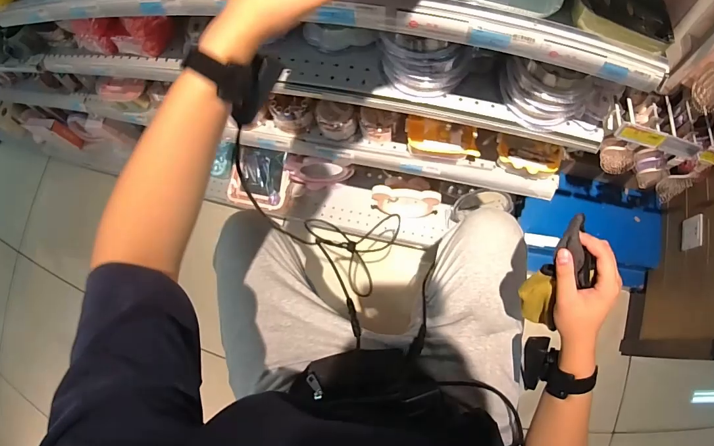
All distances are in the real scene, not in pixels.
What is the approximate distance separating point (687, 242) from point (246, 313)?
110.2 cm

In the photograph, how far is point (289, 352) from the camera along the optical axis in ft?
1.82

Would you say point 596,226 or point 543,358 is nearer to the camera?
point 543,358

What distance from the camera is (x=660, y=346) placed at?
90.8cm

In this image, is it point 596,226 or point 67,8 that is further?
point 596,226

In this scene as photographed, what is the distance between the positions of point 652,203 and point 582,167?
286mm

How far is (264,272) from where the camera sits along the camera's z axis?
60.6cm

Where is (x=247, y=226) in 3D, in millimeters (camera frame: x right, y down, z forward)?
(-181, 7, 656)

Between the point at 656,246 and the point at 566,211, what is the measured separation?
34.7 centimetres

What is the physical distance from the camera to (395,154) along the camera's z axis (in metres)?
0.77

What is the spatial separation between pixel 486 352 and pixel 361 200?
0.68 m

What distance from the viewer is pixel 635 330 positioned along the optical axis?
1.02 metres

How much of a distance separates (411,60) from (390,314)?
2.678ft

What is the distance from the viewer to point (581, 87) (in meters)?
0.50

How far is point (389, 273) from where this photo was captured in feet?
5.58

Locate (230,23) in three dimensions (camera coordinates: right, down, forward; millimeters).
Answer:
(-106, -161, 292)

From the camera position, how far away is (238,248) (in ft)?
2.07

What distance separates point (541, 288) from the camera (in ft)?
1.40

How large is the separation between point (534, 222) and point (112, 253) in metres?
1.03

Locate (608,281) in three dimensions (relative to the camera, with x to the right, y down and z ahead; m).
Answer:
(0.267, 0.069, 0.370)
